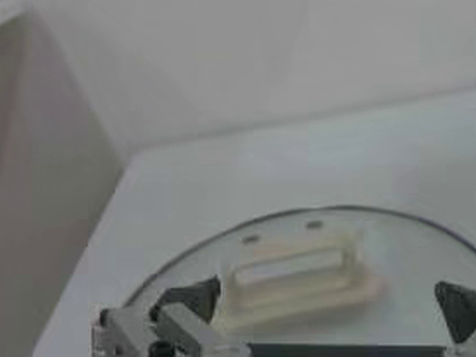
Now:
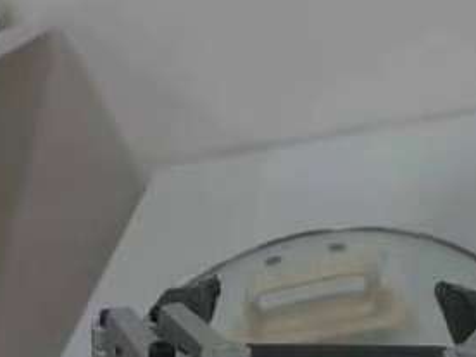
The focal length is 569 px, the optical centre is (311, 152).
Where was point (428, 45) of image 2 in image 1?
[406, 27]
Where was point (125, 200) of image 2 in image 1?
[104, 184]
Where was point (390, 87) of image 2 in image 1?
[368, 68]
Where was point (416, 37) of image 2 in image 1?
[394, 18]
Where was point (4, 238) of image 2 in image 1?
out of view
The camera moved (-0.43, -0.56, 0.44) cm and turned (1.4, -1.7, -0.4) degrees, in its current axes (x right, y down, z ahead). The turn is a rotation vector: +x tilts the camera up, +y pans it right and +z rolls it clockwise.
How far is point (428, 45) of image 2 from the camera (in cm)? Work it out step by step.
In image 1: (406, 27)
Lens distortion: small
Corrected for the turn = (406, 27) rotated by (-1.4, 1.7, 0.4) degrees = (424, 42)
Disparity in x = 424 - 428 = -4 px, too small to triangulate
Depth: about 66.2 cm
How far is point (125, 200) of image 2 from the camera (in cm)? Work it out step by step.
In image 1: (104, 184)
Lens distortion: small
Corrected for the turn = (104, 184) rotated by (-1.4, 1.7, 0.4) degrees = (122, 196)
Disparity in y = 196 - 200 = -4 px, too small to triangulate
Depth: about 73.6 cm
